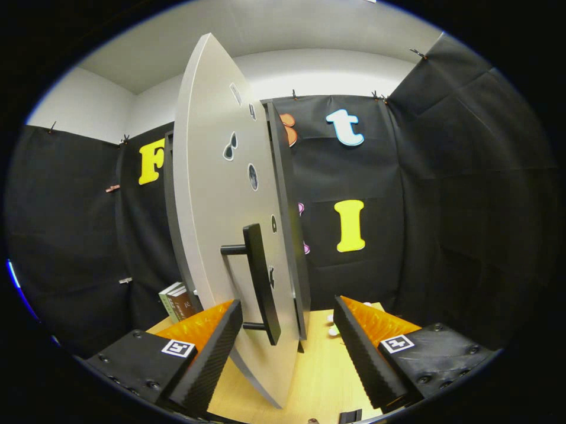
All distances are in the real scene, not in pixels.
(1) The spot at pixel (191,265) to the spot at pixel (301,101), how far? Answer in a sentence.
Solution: The real-world distance between the spot at pixel (191,265) and the spot at pixel (301,101) is approximately 108.1 cm.
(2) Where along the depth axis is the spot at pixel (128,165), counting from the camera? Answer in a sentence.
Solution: From the lens, the spot at pixel (128,165) is about 91.1 cm away.
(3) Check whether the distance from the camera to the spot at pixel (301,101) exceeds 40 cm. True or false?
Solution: true
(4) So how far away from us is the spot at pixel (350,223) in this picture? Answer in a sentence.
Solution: The spot at pixel (350,223) sits 91.3 cm from the camera.
